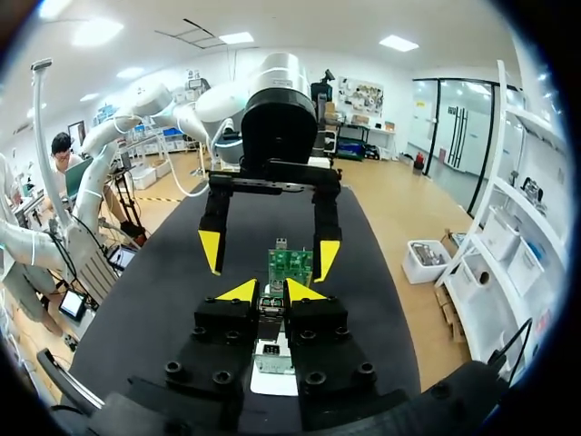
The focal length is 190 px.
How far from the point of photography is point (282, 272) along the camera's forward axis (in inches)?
11.42

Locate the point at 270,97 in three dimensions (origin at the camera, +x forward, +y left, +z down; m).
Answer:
(0.136, 0.008, -0.093)

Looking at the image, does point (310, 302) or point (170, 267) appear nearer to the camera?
point (310, 302)

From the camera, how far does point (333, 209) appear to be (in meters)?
0.183

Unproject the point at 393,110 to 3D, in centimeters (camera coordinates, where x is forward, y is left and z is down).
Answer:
(343.2, -265.5, -239.3)

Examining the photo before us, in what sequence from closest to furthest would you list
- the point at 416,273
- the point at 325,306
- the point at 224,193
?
the point at 325,306
the point at 224,193
the point at 416,273

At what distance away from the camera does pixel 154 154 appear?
13.452 feet

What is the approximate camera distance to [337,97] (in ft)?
11.431

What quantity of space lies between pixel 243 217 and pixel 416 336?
126.5 centimetres

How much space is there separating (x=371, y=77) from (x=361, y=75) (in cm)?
24.4

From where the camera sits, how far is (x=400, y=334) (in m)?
0.258

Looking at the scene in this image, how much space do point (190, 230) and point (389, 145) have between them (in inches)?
188.41

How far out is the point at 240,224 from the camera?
572 mm

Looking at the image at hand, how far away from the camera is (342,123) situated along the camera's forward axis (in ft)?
7.491

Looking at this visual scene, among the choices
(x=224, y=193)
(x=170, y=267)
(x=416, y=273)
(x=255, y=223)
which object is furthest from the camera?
(x=416, y=273)

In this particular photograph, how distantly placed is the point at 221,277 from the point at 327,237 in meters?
0.318

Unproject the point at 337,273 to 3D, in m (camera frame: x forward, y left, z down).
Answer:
(0.410, -0.131, 0.139)

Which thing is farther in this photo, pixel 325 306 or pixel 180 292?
pixel 180 292

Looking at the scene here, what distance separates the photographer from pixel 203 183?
0.824 m

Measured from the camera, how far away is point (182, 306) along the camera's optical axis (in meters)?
0.326

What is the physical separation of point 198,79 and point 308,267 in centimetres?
470.0

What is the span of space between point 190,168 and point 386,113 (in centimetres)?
437.2

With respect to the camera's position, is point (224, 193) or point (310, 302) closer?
point (310, 302)
